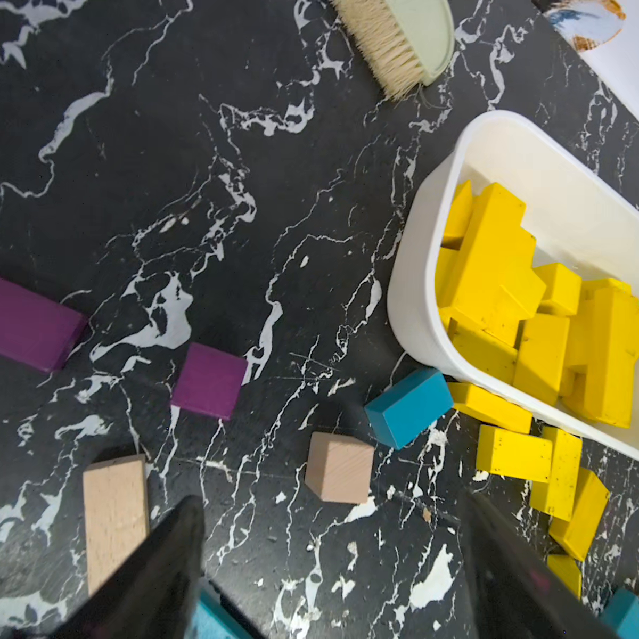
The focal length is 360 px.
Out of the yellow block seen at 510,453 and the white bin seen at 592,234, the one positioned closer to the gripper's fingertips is the yellow block.
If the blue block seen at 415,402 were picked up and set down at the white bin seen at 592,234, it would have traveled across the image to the right.
